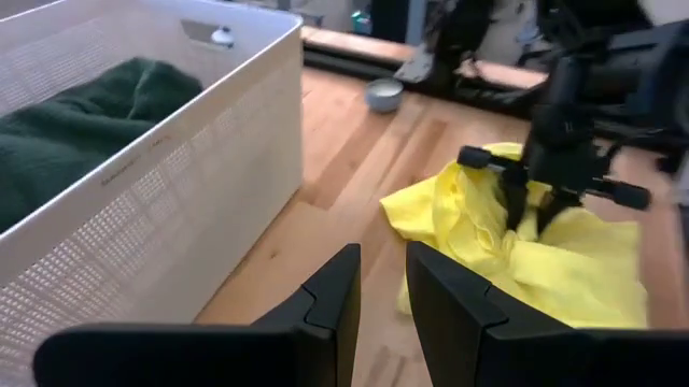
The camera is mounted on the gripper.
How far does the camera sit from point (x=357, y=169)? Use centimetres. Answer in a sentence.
Point (x=357, y=169) sits about 53.0 centimeters away.

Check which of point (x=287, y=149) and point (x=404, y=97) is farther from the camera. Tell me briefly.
Probably point (x=404, y=97).

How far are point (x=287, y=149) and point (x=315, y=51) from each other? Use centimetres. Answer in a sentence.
They're about 43.7 centimeters apart.

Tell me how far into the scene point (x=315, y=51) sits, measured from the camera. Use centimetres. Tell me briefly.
Somewhere near 76.3 centimeters.

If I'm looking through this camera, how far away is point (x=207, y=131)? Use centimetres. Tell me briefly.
Roughly 27.0 centimeters from the viewpoint.

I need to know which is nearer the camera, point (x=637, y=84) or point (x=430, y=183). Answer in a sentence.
Point (x=637, y=84) is closest.

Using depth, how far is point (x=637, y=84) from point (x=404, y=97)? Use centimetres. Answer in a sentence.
The distance is about 42.5 centimeters.

